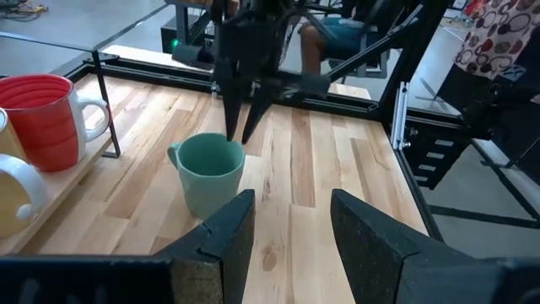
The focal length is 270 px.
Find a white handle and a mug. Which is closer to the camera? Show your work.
White handle: at (15, 168), depth ≈ 23.1 cm
Mug: at (55, 119), depth ≈ 30.9 cm
Depths: 23.1 < 30.9
Answer: white handle
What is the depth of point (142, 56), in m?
0.75
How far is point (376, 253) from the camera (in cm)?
7.1
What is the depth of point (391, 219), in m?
0.08
